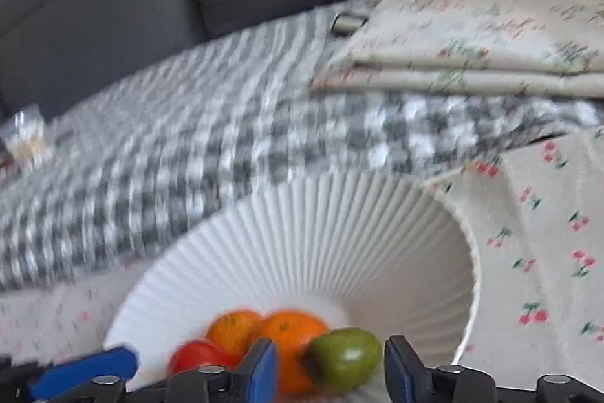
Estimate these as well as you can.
In a horizontally flipped copy of this image, which side of the green fruit seen at (343, 358) would the orange tomato seen at (231, 329) be on, right or left?

right

If this picture were rotated 180 degrees, would the orange tomato seen at (231, 329) end up to the right or left of the green fruit seen at (343, 358)?

right

